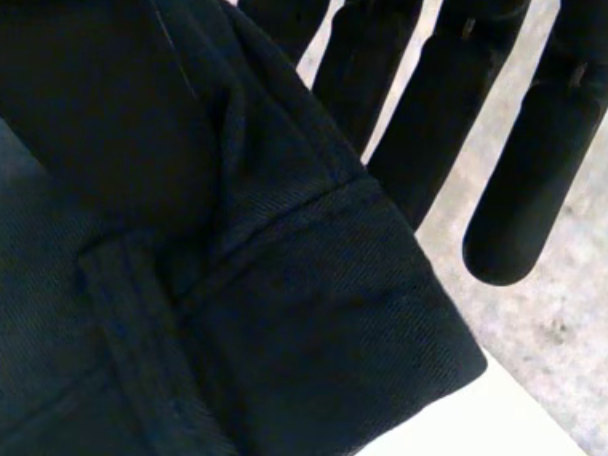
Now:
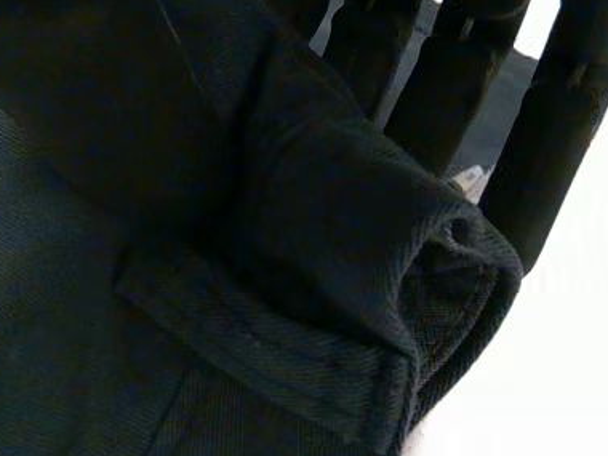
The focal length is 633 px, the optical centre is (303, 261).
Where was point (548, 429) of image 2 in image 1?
out of view
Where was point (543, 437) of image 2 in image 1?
out of view
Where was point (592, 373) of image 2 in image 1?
out of view
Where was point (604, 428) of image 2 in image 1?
out of view
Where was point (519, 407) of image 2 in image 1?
out of view
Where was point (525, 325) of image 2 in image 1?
out of view
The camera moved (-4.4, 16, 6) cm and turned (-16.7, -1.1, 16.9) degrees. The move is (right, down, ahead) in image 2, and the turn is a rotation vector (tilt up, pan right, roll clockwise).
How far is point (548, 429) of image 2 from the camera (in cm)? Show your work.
Same point in image 1: out of view, so can't triangulate
Depth: about 18.8 cm
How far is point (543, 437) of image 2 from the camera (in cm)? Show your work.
Same point in image 1: out of view, so can't triangulate
Depth: about 18.5 cm
